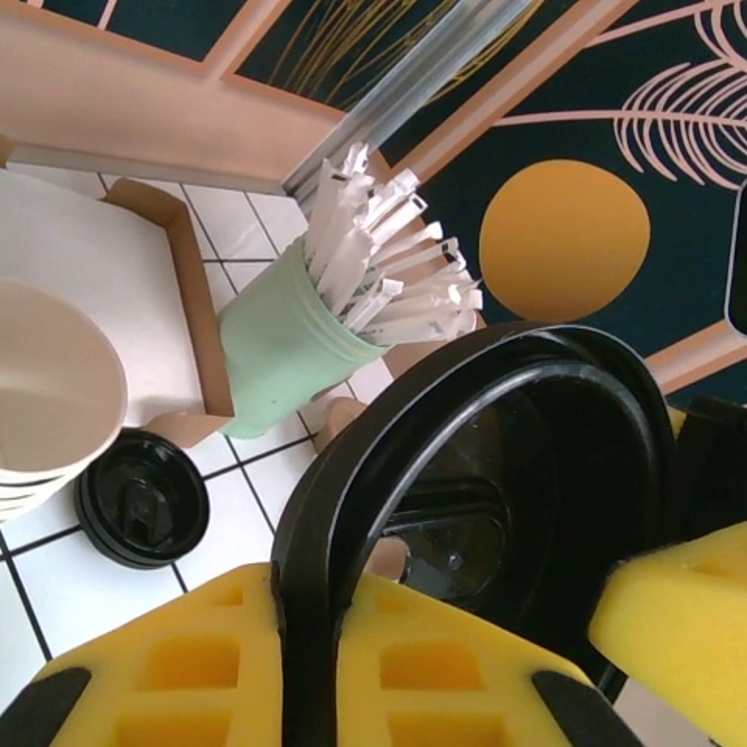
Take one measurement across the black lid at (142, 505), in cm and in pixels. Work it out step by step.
True size ≈ 8.7 cm
Opposite edges: (101, 551), (187, 457)
Size in pixels = √((187 − 101)² + (551 − 457)²) = 127 px
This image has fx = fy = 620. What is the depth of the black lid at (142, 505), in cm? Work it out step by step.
Distance from the camera = focal length × true size / size in pixels = 620 × 8.7 / 127 = 42.5 cm
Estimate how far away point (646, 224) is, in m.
0.624
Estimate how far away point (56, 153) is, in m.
0.548
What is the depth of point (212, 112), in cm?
63.0
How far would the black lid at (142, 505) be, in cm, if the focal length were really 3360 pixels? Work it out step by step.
Distance from the camera = focal length × true size / size in pixels = 3360 × 8.7 / 127 = 230.2 cm
